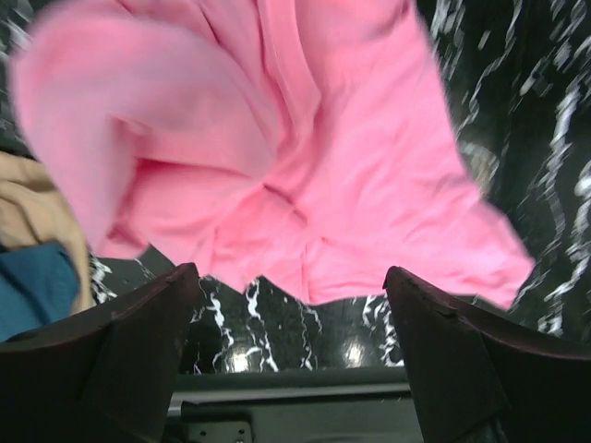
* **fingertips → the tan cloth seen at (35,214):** 9.7 inches
